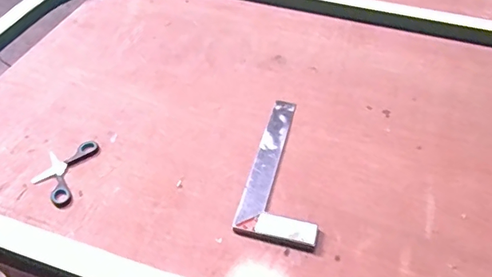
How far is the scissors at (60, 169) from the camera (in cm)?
76.3
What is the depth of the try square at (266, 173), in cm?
76.4
